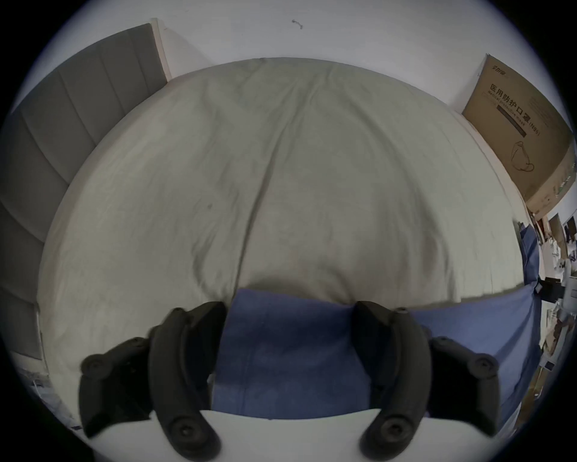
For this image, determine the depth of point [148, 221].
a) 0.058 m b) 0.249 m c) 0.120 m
c)
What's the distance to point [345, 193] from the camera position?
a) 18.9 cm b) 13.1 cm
b)
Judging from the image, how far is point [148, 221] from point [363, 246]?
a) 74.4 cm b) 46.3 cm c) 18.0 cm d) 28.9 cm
c)
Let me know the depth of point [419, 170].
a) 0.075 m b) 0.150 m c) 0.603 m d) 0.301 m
b)
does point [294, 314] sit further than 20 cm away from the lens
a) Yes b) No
b)
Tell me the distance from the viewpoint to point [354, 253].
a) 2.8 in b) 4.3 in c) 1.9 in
b)
